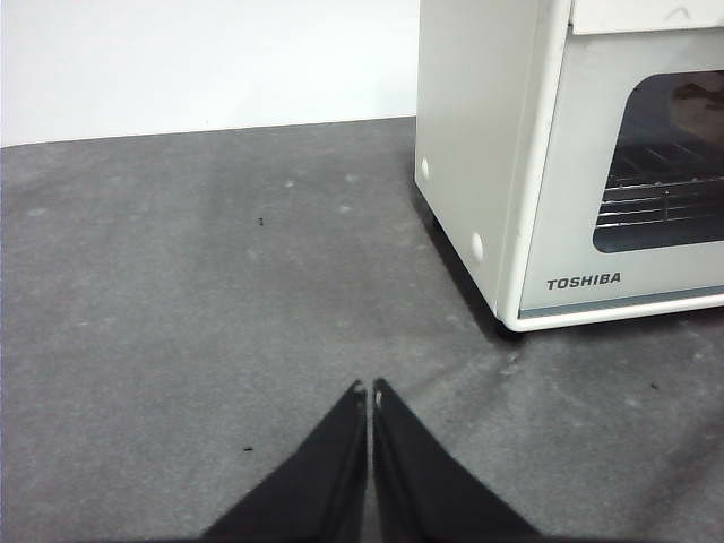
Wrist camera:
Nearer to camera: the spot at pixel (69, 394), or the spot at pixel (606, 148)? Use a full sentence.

Comparing how far the spot at pixel (69, 394) and the spot at pixel (606, 148) are from the camera, the nearer is the spot at pixel (606, 148).

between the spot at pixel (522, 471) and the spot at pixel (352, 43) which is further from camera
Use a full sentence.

Out of the spot at pixel (522, 471) and the spot at pixel (352, 43), the one further from the camera is the spot at pixel (352, 43).

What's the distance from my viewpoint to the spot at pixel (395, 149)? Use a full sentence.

In this image, the depth of the spot at pixel (395, 149) is roughly 0.606 meters.

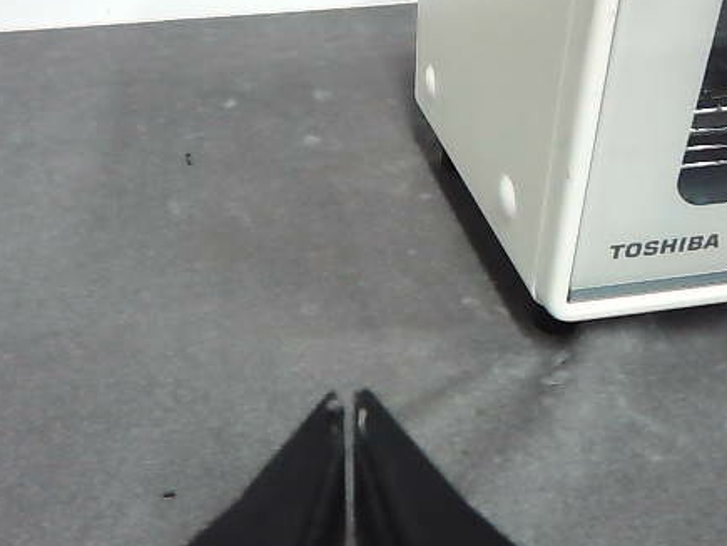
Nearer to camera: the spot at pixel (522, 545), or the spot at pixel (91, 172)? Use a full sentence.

Comparing how far the spot at pixel (522, 545) and the spot at pixel (91, 172) are from the camera, the nearer is the spot at pixel (522, 545).

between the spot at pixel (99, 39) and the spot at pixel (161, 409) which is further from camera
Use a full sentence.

Out of the spot at pixel (99, 39) and the spot at pixel (161, 409), the one further from the camera is the spot at pixel (99, 39).

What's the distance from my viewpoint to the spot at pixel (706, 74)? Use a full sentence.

In this image, the depth of the spot at pixel (706, 74) is roughly 0.234 meters.

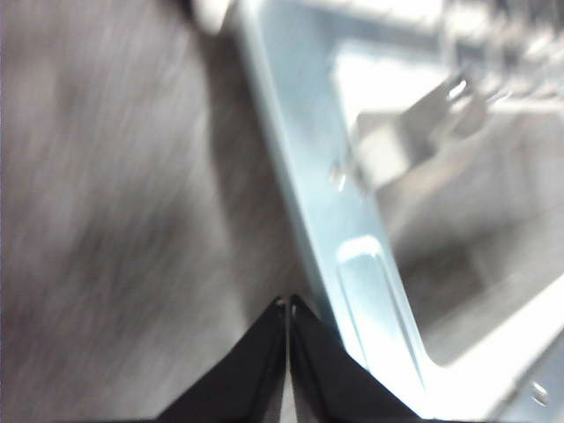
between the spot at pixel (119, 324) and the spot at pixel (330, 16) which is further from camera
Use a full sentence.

Out of the spot at pixel (119, 324) and the spot at pixel (330, 16), the one further from the camera is the spot at pixel (330, 16).

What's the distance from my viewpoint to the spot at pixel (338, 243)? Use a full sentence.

In this image, the depth of the spot at pixel (338, 243) is roughly 0.137 meters.

